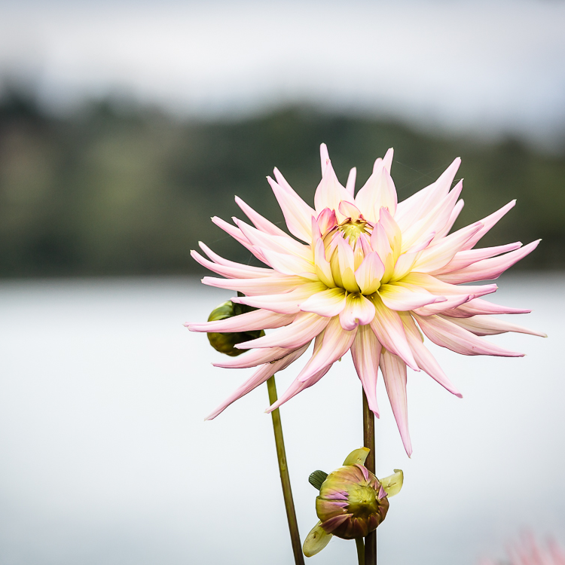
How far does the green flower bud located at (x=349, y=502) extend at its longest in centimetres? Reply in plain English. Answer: In real life, the green flower bud located at (x=349, y=502) is about 4.2 centimeters long.
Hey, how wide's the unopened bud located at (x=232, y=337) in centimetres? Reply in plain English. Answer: The real width of the unopened bud located at (x=232, y=337) is roughly 2.1 centimeters.
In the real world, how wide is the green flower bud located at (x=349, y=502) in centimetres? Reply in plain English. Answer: From the image, the width of the green flower bud located at (x=349, y=502) is estimated at 2.9 centimeters.
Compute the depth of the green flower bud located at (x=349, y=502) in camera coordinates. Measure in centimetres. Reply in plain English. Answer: From the look of it, the green flower bud located at (x=349, y=502) is 29.5 centimeters from the camera.
